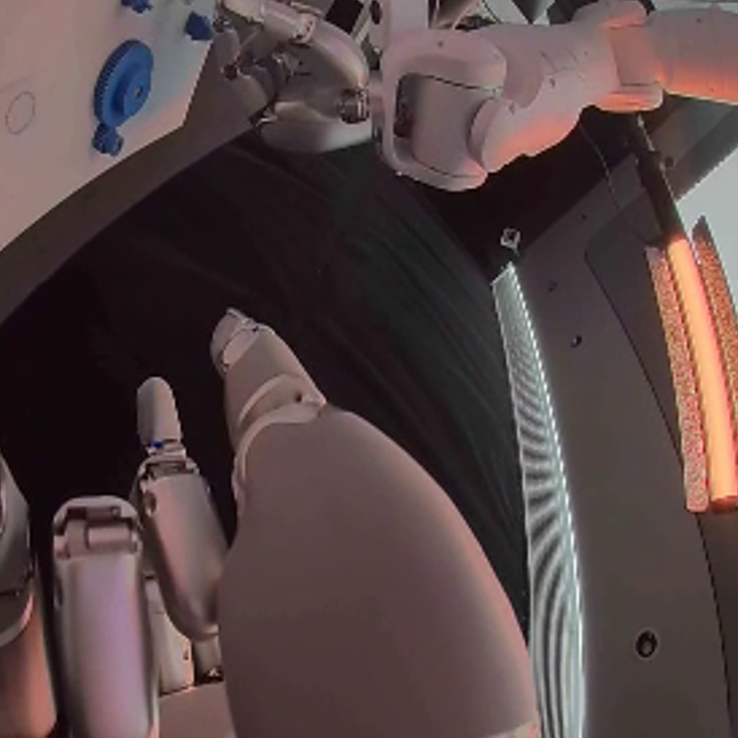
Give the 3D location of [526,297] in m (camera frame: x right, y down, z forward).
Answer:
(1.149, -0.437, 2.618)

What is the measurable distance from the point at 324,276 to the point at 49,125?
1042 mm

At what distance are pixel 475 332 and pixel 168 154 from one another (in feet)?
6.20

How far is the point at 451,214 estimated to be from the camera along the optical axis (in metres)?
2.86

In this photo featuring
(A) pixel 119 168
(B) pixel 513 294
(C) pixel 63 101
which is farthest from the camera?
(B) pixel 513 294

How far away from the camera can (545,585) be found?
1292 mm

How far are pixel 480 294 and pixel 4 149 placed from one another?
105.04 inches

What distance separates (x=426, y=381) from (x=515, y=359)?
1.15 meters

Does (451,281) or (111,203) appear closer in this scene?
(111,203)

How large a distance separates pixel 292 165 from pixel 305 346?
831 millimetres

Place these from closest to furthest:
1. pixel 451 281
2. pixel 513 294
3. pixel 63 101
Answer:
pixel 63 101 < pixel 451 281 < pixel 513 294

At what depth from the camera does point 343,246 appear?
140.9cm

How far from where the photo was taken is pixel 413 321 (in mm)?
1535

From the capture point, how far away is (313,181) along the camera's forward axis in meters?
1.54

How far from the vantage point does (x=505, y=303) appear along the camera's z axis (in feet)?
9.07

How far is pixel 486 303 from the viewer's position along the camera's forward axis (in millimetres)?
2594

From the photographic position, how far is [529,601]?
1260 mm

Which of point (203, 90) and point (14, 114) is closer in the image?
point (14, 114)

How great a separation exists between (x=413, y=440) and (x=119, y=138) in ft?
3.36

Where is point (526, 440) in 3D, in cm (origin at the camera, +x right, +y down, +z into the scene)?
(82.4, 25.7, 183.7)

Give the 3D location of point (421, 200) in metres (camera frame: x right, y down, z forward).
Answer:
(0.418, -0.985, 2.671)

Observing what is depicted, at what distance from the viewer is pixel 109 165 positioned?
270mm
